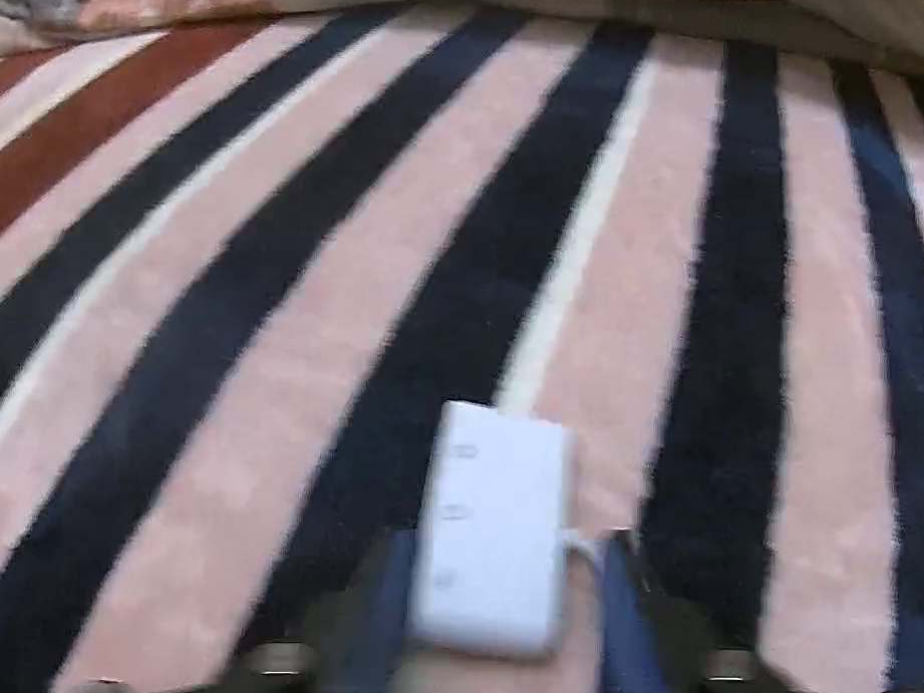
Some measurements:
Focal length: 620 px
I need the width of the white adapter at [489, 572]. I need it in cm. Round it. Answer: Approximately 3 cm.
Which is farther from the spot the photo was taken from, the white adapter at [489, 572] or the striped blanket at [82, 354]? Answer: The striped blanket.
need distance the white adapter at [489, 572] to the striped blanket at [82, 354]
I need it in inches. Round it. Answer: Approximately 5 in.
